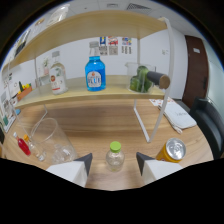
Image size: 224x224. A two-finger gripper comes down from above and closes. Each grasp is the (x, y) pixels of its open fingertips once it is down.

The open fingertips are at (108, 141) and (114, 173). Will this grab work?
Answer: Yes

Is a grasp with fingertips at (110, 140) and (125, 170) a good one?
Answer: Yes

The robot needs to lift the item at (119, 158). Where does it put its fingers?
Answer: [[104, 146], [124, 166]]

